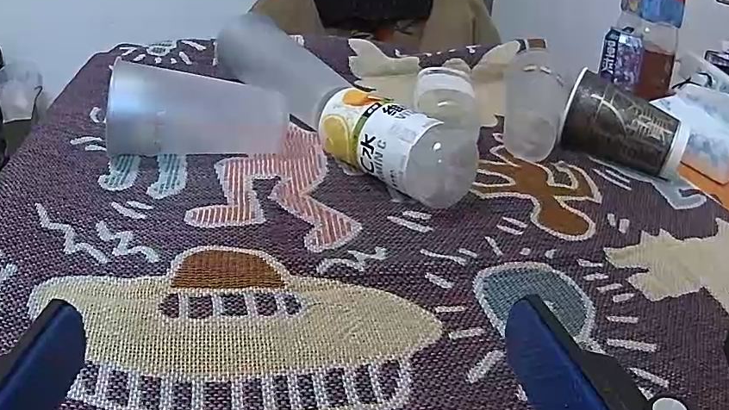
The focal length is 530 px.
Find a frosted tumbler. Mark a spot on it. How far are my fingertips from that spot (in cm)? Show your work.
Where the fingertips would meet: at (291, 292), depth ~ 13.1 cm
Frosted tumbler: at (156, 109), depth ~ 42.2 cm
Ahead = object depth - fingertip depth = 42.2 - 13.1 = 29.1 cm
Right of the fingertips ~ -11.1 cm
Down from the fingertips ~ -7.1 cm
Straight-line distance = sqrt(ahead**2 + right**2 + down**2) = sqrt(29.1**2 + (-11.1)**2 + (-7.1)**2) = 31.9 cm
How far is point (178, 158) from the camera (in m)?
0.459
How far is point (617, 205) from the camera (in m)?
0.409
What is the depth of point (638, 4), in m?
0.669
